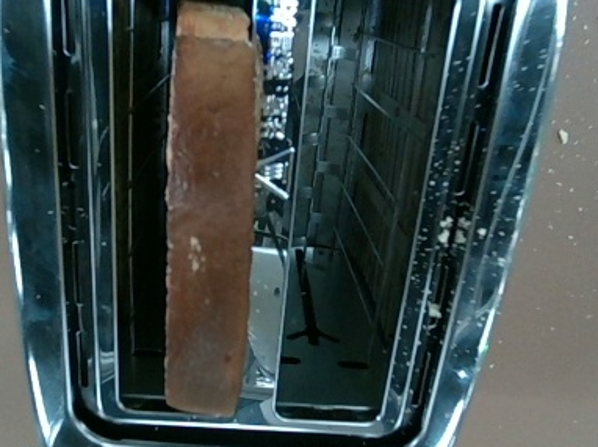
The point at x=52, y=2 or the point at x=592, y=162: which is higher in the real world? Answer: It's the point at x=52, y=2.
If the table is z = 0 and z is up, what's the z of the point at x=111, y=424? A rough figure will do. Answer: Its height is 183 millimetres.
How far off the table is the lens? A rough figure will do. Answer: It's 347 millimetres up.
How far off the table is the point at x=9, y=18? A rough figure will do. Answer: It's 182 millimetres up.
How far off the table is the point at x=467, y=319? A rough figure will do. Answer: It's 182 millimetres up.
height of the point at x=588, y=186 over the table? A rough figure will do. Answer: It's 0 millimetres up.
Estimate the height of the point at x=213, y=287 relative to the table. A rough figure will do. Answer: It's 229 millimetres up.
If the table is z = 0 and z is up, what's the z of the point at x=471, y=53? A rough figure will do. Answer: Its height is 182 millimetres.
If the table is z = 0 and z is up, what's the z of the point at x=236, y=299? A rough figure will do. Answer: Its height is 228 millimetres.
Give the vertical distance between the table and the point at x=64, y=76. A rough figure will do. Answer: It's 182 millimetres up.
